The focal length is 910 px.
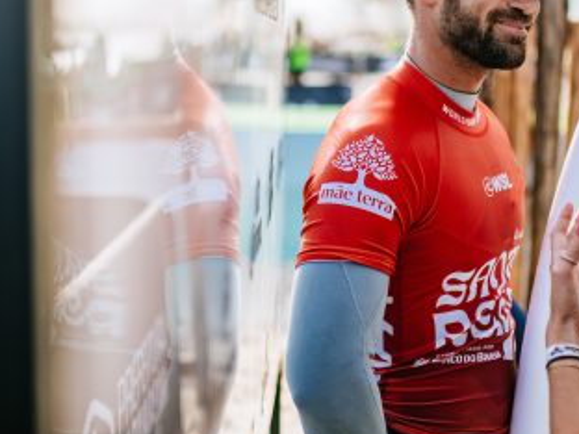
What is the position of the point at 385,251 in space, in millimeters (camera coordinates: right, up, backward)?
(156, -56, -1479)

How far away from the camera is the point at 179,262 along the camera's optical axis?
88 centimetres

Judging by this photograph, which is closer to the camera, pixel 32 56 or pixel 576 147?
pixel 32 56

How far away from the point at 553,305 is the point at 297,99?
55.8 ft

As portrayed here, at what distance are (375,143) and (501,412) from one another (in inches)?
23.9

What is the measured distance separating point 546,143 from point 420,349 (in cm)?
230

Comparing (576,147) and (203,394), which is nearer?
(203,394)

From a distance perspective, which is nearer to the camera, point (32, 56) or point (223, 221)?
point (32, 56)

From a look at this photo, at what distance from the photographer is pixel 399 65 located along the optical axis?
1.80 meters

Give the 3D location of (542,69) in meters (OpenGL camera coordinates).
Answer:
(1.03, 0.60, -3.67)

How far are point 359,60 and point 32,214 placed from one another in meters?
26.2

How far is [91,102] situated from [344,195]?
967 millimetres

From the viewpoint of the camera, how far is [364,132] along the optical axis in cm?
156

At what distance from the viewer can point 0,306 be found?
451 mm

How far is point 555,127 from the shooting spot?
375 centimetres

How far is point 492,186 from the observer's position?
1717mm

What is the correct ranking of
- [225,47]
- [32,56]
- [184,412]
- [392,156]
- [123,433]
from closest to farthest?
[32,56]
[123,433]
[184,412]
[225,47]
[392,156]

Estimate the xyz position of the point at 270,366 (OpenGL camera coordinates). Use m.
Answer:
(-0.05, -0.38, -2.31)

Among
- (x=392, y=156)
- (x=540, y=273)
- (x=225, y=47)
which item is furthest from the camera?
(x=540, y=273)

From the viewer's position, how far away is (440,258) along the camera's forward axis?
1.62 metres

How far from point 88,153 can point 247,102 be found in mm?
1016

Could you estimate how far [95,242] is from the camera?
576 mm

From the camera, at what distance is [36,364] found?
18.3 inches
